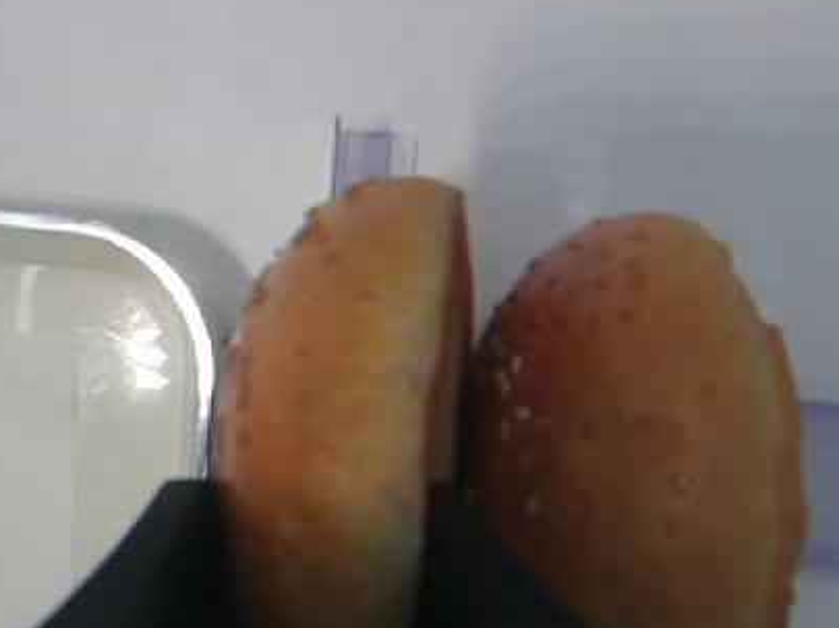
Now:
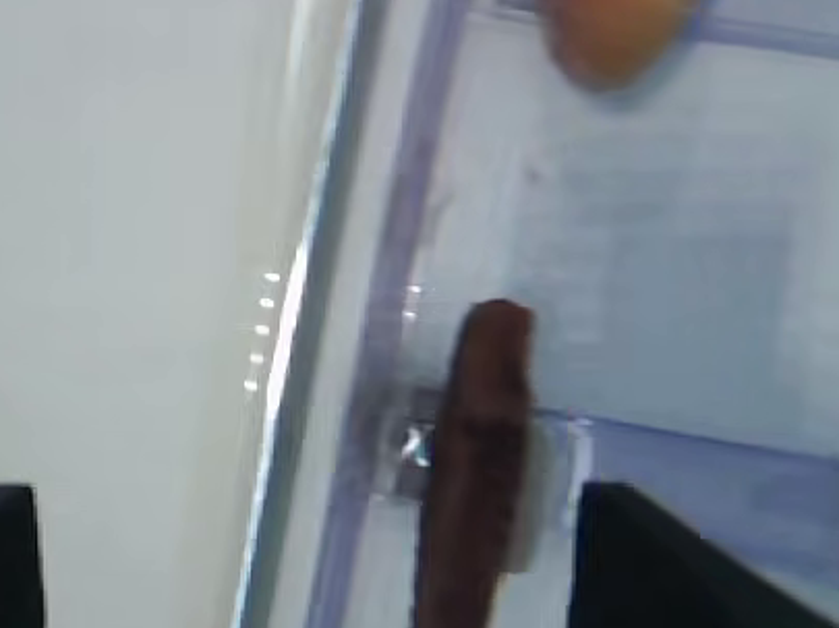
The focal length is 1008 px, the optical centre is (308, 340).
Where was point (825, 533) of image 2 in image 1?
out of view
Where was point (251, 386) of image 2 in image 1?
out of view
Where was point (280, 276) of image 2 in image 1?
out of view
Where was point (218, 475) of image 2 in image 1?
out of view
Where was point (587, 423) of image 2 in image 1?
out of view
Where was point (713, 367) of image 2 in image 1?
out of view
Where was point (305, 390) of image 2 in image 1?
out of view
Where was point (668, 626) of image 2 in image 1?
on the gripper
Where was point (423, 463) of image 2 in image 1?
out of view
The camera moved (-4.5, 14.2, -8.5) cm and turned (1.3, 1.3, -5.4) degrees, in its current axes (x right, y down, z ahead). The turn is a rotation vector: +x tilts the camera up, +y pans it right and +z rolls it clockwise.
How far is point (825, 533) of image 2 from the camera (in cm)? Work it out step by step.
Same point in image 1: out of view, so can't triangulate
Depth by eye ≈ 29.8 cm
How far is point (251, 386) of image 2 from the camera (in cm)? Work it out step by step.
Same point in image 1: out of view, so can't triangulate
Depth by eye ≈ 31.0 cm
